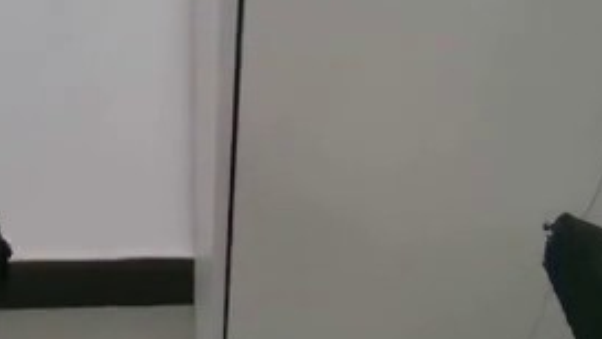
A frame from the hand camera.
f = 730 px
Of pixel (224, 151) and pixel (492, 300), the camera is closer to pixel (224, 151).
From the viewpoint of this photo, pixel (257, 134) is 388 millimetres away.
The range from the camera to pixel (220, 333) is 469 millimetres.
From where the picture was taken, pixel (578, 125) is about 431 millimetres away.
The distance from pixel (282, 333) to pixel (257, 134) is 160 millimetres.
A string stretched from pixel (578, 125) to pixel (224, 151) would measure 201 millimetres.
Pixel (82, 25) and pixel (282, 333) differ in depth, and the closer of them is pixel (282, 333).
